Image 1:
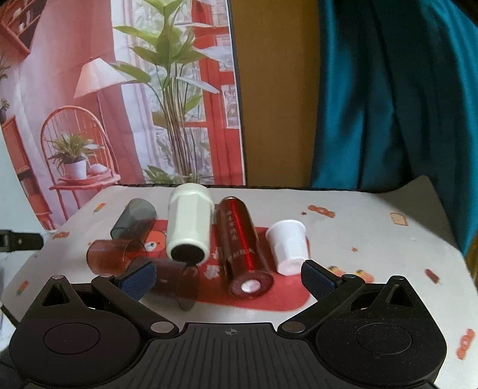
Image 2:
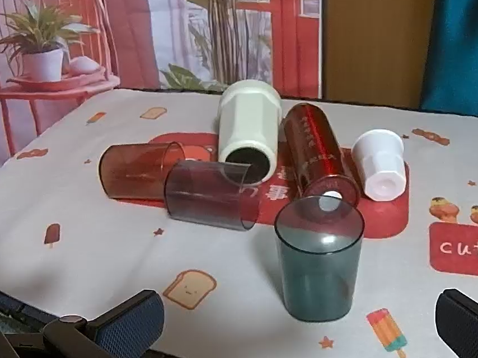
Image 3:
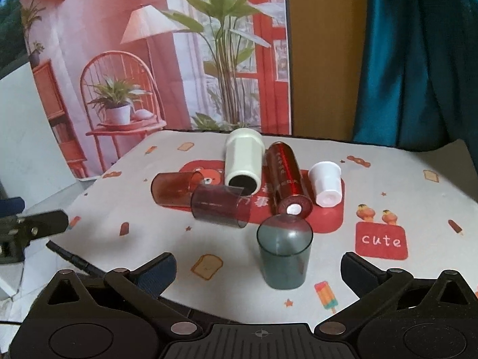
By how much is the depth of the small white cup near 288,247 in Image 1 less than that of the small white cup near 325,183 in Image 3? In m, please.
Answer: 0.129 metres
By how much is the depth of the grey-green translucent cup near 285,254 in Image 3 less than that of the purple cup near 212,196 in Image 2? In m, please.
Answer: 0.131 metres
